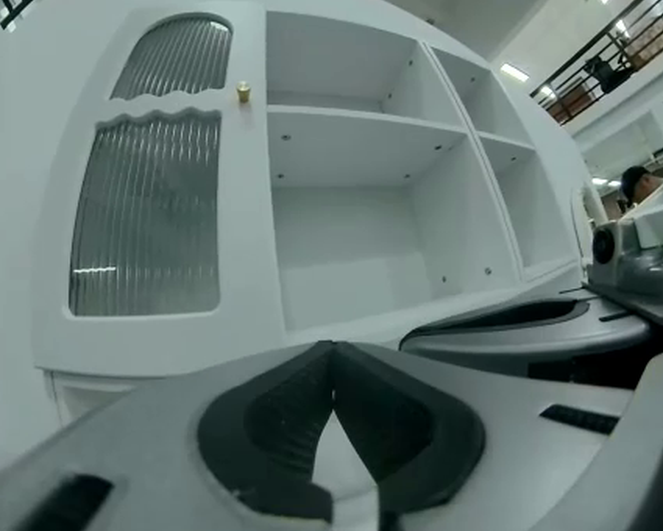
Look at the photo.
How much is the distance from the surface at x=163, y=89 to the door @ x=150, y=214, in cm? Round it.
They're about 19 centimeters apart.

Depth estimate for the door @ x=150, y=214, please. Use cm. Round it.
Roughly 22 centimeters.

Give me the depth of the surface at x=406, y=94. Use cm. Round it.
That's 52 centimeters.

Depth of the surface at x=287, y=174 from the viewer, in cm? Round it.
Maybe 46 centimeters.

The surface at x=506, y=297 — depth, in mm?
About 343 millimeters from the camera.

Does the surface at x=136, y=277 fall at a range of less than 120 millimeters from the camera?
No

